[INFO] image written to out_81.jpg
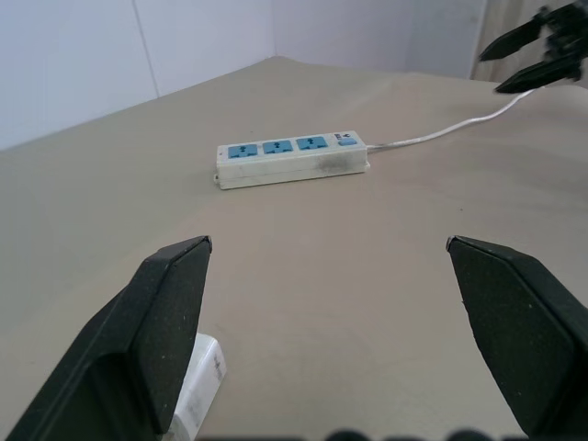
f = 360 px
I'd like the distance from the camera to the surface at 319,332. 24.1 centimetres
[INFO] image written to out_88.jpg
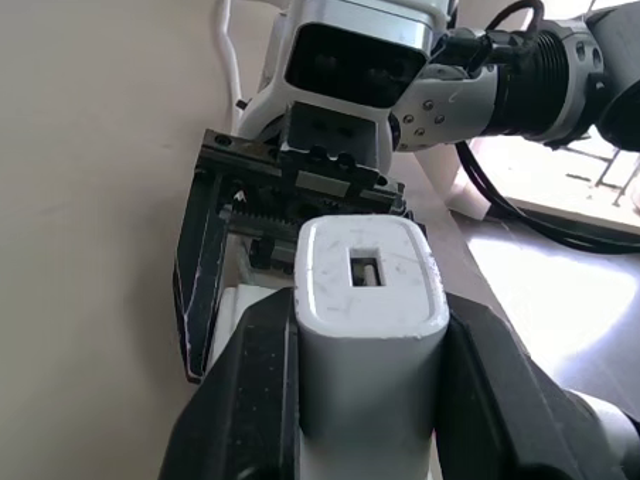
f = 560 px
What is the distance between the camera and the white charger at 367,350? 7.8 centimetres
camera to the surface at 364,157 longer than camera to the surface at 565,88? No
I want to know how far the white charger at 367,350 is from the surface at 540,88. 25.7 centimetres
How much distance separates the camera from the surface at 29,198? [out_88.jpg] 22.7 centimetres
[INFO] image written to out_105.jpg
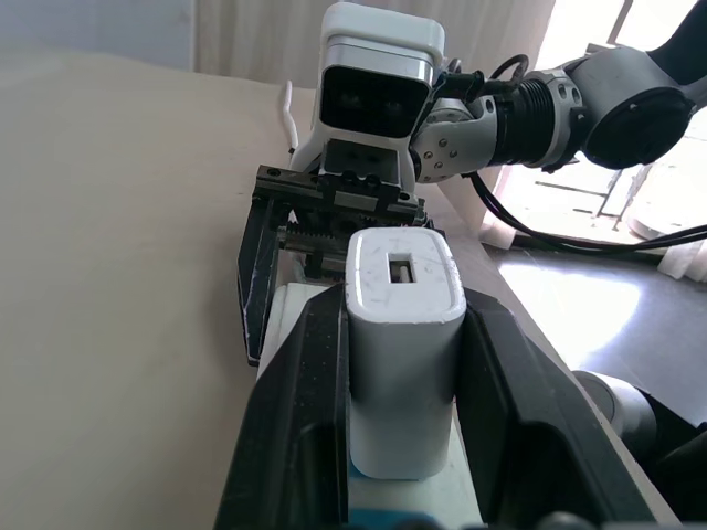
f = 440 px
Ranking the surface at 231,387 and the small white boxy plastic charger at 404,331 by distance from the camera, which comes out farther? The surface at 231,387
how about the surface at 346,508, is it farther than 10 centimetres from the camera No
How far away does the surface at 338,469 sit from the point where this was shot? 6.2 centimetres
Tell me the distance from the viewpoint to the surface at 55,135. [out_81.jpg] 56.2 centimetres
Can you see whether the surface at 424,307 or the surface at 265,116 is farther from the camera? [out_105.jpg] The surface at 265,116
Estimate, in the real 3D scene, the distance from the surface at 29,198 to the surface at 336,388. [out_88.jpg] 19.4 centimetres
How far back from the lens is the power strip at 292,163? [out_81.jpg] 39.3 centimetres
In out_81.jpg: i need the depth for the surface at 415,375 21.2 centimetres
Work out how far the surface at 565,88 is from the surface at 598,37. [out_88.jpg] 4.0 centimetres
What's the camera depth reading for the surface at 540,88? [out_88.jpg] 29.2 centimetres
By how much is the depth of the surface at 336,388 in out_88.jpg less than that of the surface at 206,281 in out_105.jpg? 12.4 centimetres
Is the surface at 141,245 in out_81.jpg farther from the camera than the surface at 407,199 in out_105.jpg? Yes
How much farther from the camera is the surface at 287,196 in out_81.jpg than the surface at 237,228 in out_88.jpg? 17.6 centimetres
